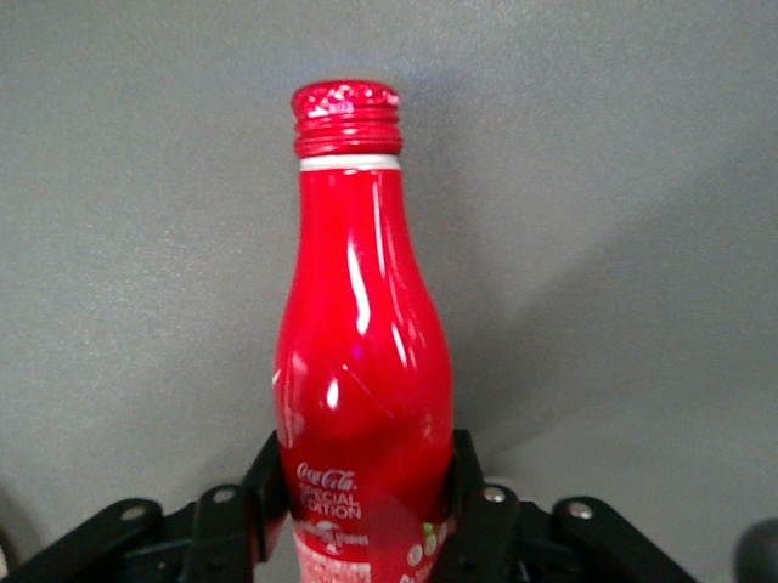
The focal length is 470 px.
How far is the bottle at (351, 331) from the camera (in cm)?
12.3
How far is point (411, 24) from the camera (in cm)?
13.6
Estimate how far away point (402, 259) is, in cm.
11.8
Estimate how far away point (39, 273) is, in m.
0.153
